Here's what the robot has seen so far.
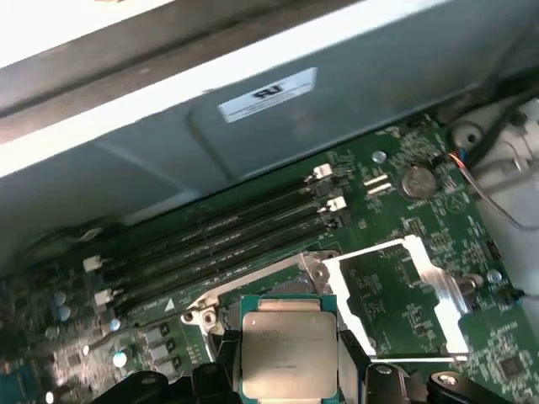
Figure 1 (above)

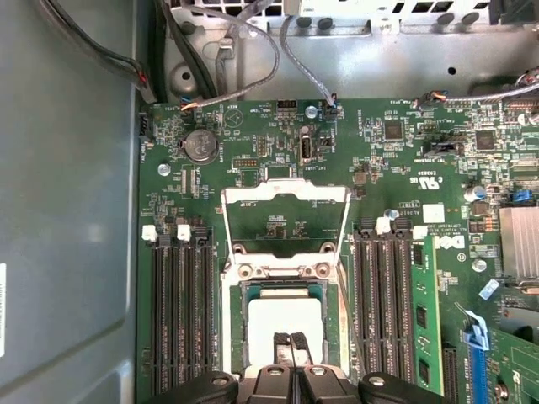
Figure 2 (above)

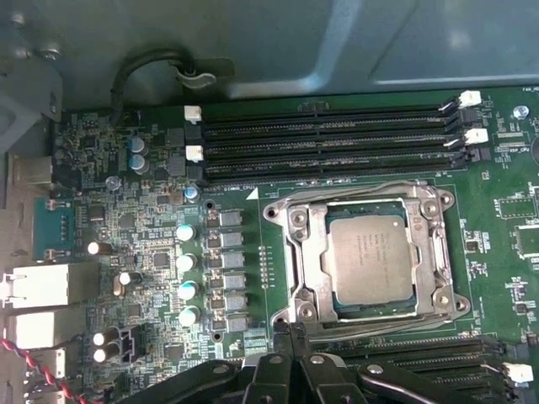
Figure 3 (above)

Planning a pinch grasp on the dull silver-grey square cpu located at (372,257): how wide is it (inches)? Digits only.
1.8
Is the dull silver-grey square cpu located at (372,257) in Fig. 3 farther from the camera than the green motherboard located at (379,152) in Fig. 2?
No
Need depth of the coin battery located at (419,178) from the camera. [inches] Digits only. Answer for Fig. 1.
8.0
